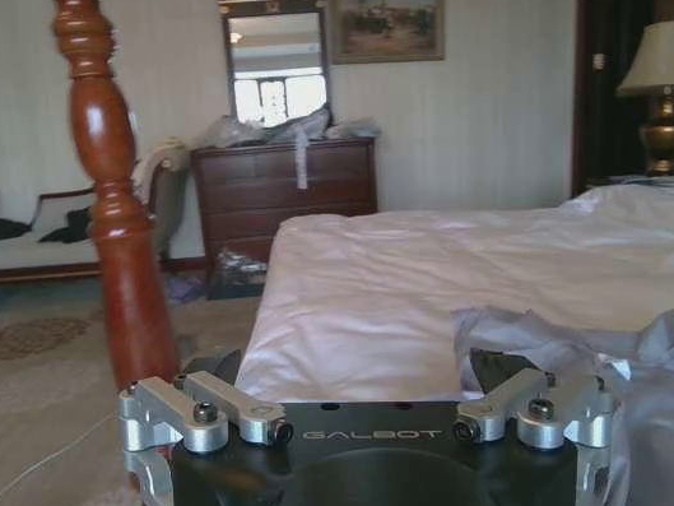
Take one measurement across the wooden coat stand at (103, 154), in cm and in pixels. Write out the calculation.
Real span ≈ 6.9 cm
Edge pixels: (81, 159), (134, 149)
Apparent span = √((134 − 81)² + (159 − 149)²) = 54 px
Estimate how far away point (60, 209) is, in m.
3.503
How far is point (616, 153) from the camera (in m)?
3.658
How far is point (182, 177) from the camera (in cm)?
338.3
